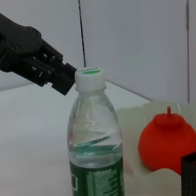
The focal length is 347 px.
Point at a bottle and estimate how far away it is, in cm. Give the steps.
Location: (95, 144)
Edge pixels: (67, 134), (120, 131)
Apparent span = √((120 − 67)² + (134 − 131)²) = 53 px
True span ≈ 5.6 cm
Depth = focal length × true span / apparent span = 347 × 5.6 / 53 = 36.7 cm
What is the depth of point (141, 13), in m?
0.71
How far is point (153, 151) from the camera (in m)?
0.47
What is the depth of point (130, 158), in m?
0.51
